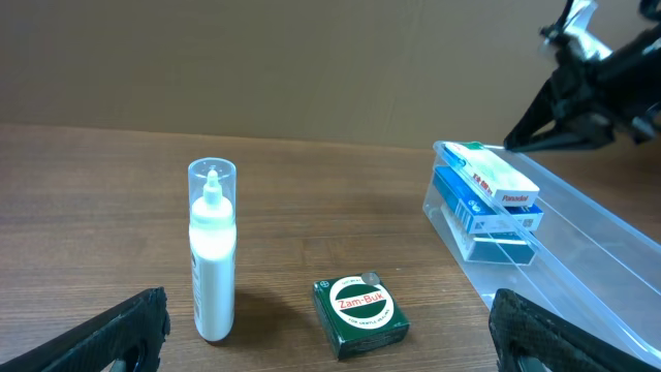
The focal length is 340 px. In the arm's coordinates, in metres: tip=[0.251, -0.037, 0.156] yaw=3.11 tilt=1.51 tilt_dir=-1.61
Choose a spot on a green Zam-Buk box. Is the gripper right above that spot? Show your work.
Green Zam-Buk box: at (362, 315)
Spot straight below the gripper: below the image
Error right in the image ≈ 0.047 m
Error up in the image ≈ 0.120 m
Image right, in the arm's axes = (cos(yaw), sin(yaw)) = (cos(3.11), sin(3.11)) = (-1.000, 0.032)
Image up, in the arm's axes = (-sin(yaw), cos(yaw)) = (-0.032, -1.000)
Move = error right × image right + error up × image up = 0.047 × (-1.000, 0.032) + 0.120 × (-0.032, -1.000) = (-0.051, -0.118) m
New position = tip + move = (0.251, -0.037) + (-0.051, -0.118) = (0.200, -0.155) m
Length of the move = √((-0.051)² + (-0.118)²) = 0.129 m
Lined up (within 0.02 m)? 0.129 ≥ 0.02, so no
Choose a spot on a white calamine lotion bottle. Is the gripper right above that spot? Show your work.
White calamine lotion bottle: at (212, 171)
Spot straight below the gripper: below the image
Error right in the image ≈ -0.071 m
Error up in the image ≈ 0.118 m
Image right, in the arm's axes = (cos(yaw), sin(yaw)) = (cos(3.11), sin(3.11)) = (-1.000, 0.032)
Image up, in the arm's axes = (-sin(yaw), cos(yaw)) = (-0.032, -1.000)
Move = error right × image right + error up × image up = -0.071 × (-1.000, 0.032) + 0.118 × (-0.032, -1.000) = (0.067, -0.120) m
New position = tip + move = (0.251, -0.037) + (0.067, -0.120) = (0.318, -0.157) m
Length of the move = √(0.067² + (-0.120)²) = 0.137 m
Lined up (within 0.02 m)? 0.137 ≥ 0.02, so no
